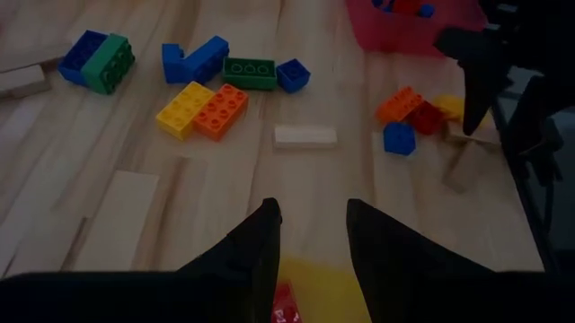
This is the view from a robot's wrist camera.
### If this photo were flipped top-to-bottom, which side of the green block at [104, 70] would the small block at [292, 135] be on: left or right?
right

### To line the small block at [292, 135] up vertically with the green block at [104, 70] in the picture, must the small block at [292, 135] slide to the right?
no

